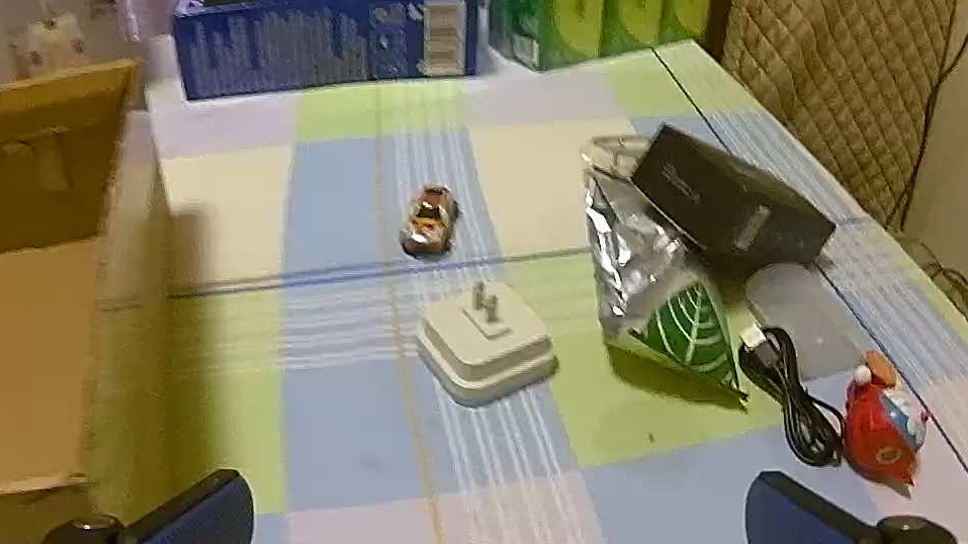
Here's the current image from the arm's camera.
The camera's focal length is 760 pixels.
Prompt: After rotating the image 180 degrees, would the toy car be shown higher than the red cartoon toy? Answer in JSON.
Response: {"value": "no"}

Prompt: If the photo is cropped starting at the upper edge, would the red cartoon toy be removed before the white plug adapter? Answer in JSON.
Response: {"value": "no"}

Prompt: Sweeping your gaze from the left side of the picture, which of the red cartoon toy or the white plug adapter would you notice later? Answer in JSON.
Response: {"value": "the red cartoon toy"}

